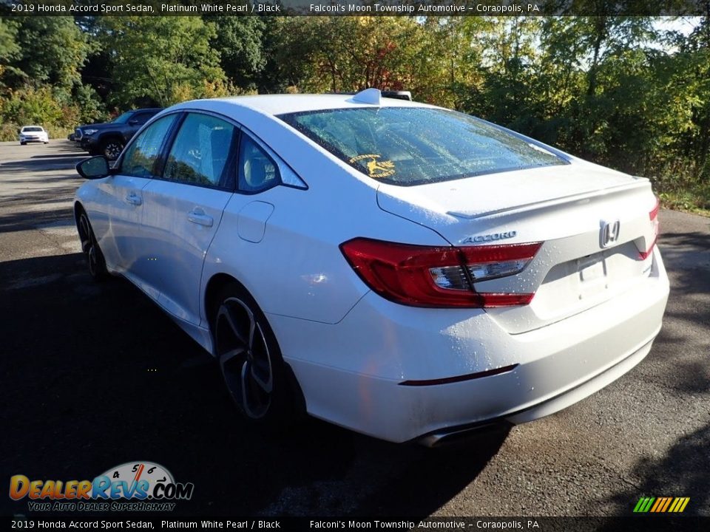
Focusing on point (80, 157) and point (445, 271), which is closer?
point (445, 271)

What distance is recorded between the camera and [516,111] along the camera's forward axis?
10852 millimetres

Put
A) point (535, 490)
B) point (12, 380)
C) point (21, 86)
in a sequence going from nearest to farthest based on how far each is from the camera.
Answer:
point (535, 490) < point (12, 380) < point (21, 86)

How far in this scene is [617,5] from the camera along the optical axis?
393 inches

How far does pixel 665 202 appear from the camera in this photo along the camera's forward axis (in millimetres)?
8836

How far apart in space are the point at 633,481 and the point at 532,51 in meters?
10.7

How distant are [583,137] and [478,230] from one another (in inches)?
378

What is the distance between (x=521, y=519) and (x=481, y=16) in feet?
40.7

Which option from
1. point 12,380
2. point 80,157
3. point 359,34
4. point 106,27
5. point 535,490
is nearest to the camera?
point 535,490

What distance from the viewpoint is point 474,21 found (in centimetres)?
1269

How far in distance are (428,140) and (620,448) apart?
5.57ft

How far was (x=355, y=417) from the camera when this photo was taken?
7.19ft

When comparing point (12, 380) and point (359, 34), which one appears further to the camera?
point (359, 34)

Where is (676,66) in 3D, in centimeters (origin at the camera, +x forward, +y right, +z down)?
(949, 524, -325)

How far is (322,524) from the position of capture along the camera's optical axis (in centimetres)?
221

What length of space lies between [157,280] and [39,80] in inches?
2170

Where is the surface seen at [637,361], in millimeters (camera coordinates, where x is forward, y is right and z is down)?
(2529, 1229, 416)

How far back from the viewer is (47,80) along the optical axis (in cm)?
5112

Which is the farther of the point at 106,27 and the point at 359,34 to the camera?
the point at 106,27

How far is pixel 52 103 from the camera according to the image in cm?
4822

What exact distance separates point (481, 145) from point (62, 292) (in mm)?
3921

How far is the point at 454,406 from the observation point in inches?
78.4

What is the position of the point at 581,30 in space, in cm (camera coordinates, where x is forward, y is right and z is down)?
(1017, 396, -412)
